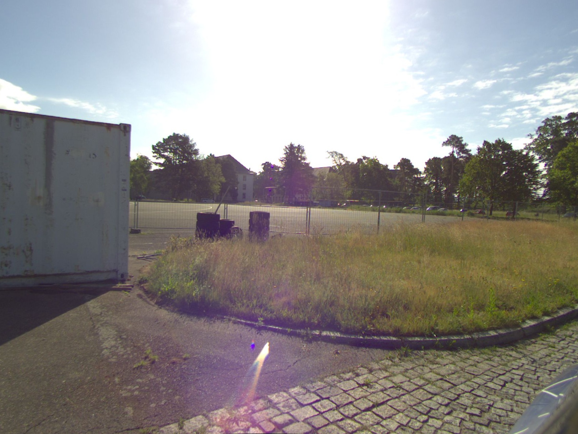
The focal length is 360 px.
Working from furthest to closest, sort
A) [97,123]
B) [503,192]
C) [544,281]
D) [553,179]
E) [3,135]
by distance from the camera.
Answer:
[503,192], [553,179], [544,281], [97,123], [3,135]

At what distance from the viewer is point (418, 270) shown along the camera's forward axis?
6950mm

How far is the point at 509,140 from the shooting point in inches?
2180

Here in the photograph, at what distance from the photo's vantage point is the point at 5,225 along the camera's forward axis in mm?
5065

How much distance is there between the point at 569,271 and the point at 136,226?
1452cm

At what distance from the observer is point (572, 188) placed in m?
46.9

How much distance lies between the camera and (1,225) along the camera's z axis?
505 cm

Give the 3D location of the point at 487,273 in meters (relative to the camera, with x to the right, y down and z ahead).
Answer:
(3.64, 1.00, 6.90)

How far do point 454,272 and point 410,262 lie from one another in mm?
788

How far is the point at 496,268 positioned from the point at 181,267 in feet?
19.8

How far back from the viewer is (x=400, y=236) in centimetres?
1061

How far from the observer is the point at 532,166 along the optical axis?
5149cm

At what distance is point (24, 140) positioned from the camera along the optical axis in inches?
201

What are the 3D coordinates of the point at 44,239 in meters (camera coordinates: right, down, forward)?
(-3.80, 0.33, 5.34)

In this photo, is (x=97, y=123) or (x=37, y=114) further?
(x=97, y=123)

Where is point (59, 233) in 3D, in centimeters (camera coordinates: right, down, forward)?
(-364, 25, 546)

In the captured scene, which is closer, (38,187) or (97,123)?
(38,187)

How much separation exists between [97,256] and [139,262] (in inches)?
73.0

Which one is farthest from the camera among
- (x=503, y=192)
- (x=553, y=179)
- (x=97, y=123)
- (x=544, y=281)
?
(x=503, y=192)

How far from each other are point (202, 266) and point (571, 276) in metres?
7.14

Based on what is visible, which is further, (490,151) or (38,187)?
(490,151)

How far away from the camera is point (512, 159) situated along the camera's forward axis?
173 ft

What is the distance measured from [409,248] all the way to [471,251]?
4.98ft
